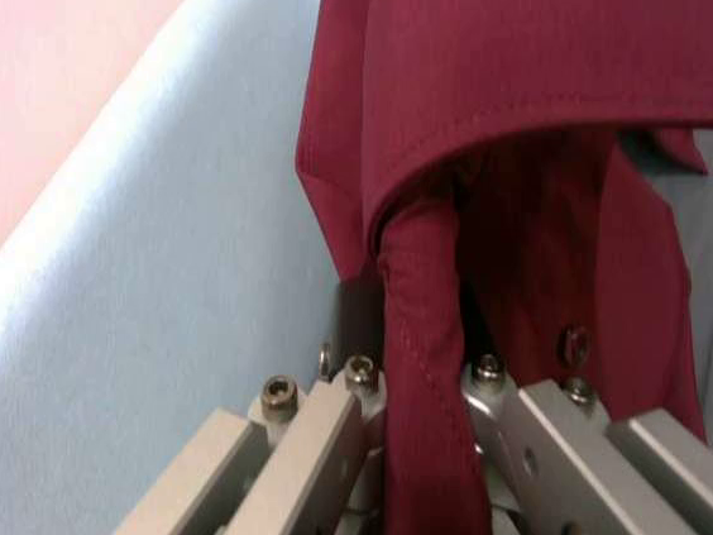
Operator: For the point at <188, 225> and the point at <67, 479>, whose distance to the camera is larger?
Robot: point at <188, 225>
Operator: How far off is the point at <34, 380> from whoever took this picture (centimetres)? Digits only.
Robot: 36.2
Operator: I'd like the distance from the camera to the point at <139, 116>. (Unit: centimetres) Digits only.
Robot: 48.2
Operator: Give me the direct distance from the point at <139, 116> to the point at <34, 380>. (Unit: centimetres) Digits only.
Robot: 24.3
